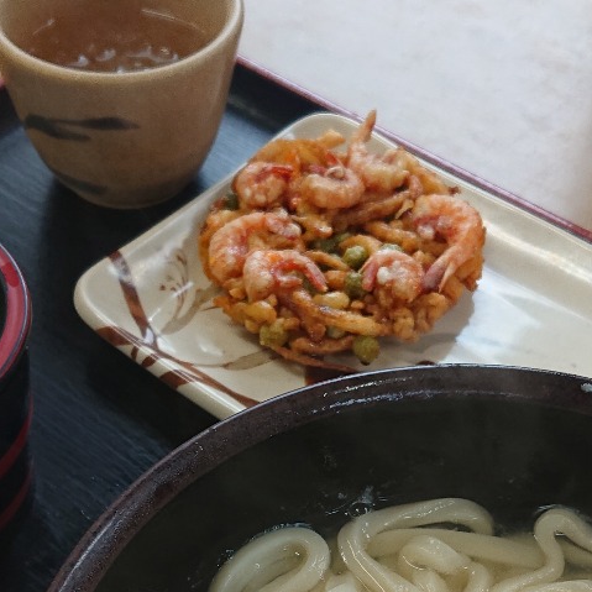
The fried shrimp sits 55.9 cm from the camera.
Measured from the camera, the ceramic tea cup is 58.3 cm away.
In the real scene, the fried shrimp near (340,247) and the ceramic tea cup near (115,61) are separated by 10.7 cm, point to point.
